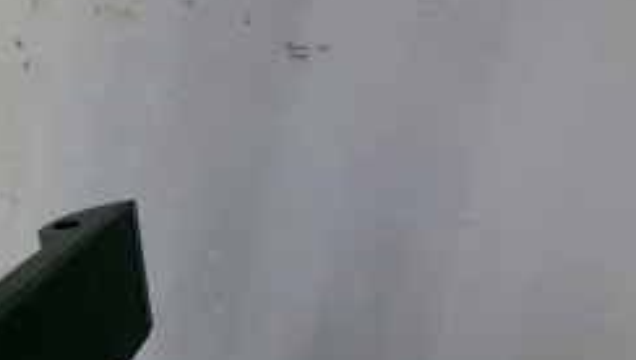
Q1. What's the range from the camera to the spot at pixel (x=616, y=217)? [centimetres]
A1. approx. 20.4 centimetres

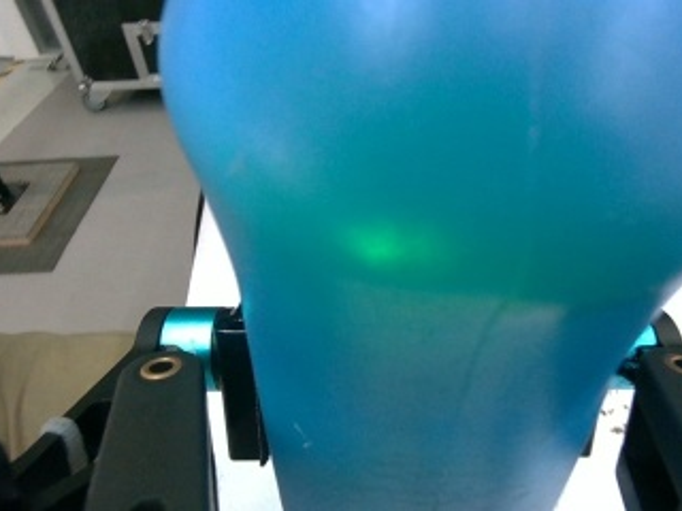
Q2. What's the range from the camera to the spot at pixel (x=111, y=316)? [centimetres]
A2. approx. 116.3 centimetres

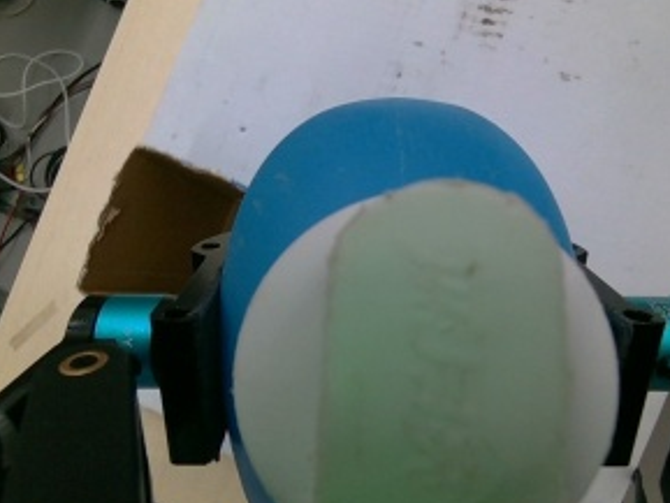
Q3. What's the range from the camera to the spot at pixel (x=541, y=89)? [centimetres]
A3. approx. 41.9 centimetres

